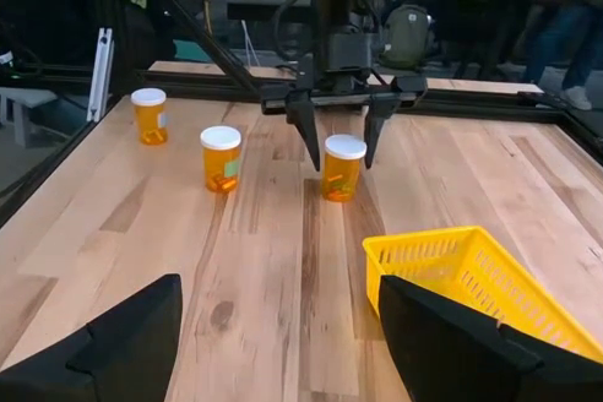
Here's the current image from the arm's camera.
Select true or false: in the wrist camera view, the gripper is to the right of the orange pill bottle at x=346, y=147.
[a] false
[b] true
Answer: a
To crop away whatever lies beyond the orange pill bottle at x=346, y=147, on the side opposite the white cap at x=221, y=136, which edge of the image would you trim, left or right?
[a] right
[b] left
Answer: a
